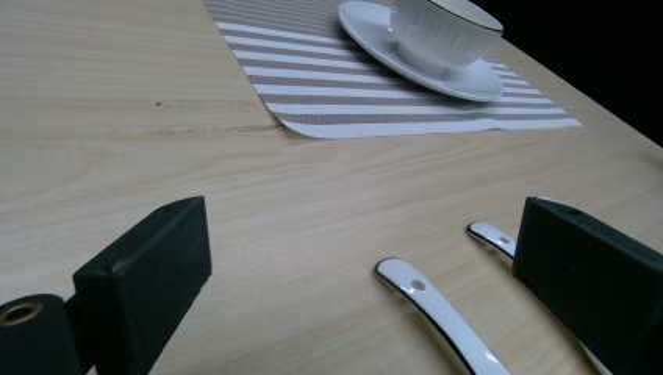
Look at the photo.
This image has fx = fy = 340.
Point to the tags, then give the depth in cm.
Not found.
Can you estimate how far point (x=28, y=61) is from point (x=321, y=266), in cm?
18.4 centimeters.
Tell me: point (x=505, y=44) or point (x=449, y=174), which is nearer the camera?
Point (x=449, y=174).
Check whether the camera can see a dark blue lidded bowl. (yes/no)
No.
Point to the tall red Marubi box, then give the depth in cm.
Can't see any tall red Marubi box.
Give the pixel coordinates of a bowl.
(x=441, y=30)
